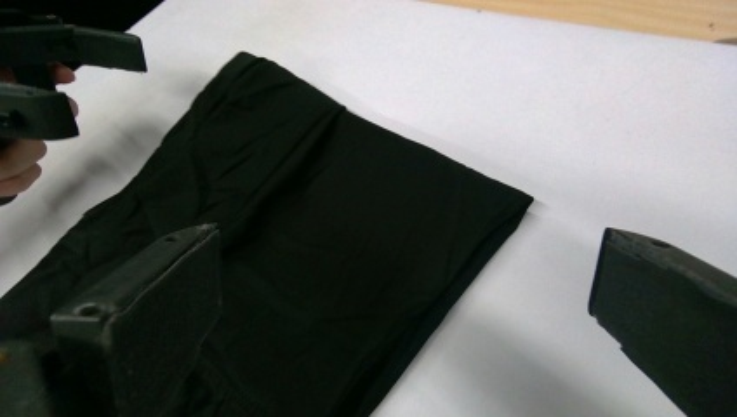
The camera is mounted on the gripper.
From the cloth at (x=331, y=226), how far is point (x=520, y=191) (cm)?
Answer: About 9.0cm apart.
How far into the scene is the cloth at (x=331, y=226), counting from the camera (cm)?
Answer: Depth: 18.8cm.
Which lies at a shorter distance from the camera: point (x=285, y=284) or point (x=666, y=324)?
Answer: Point (x=666, y=324) is closer.
